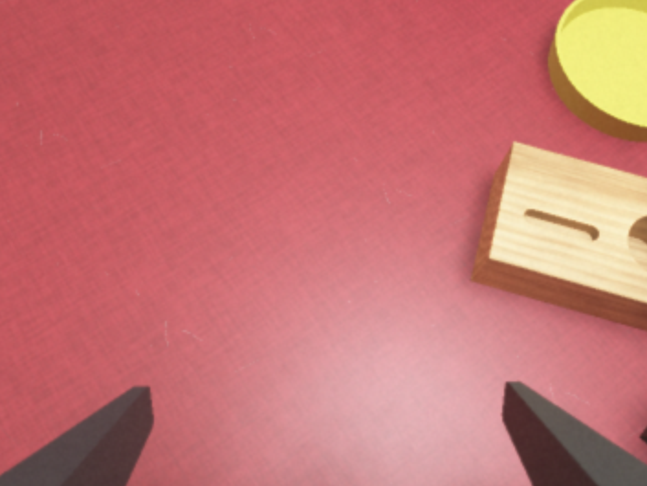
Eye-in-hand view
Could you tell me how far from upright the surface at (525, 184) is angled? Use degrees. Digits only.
90
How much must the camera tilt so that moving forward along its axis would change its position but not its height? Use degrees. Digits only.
67
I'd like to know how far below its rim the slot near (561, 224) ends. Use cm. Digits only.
0.9
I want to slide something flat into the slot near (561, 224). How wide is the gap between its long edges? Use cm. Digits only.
1.0
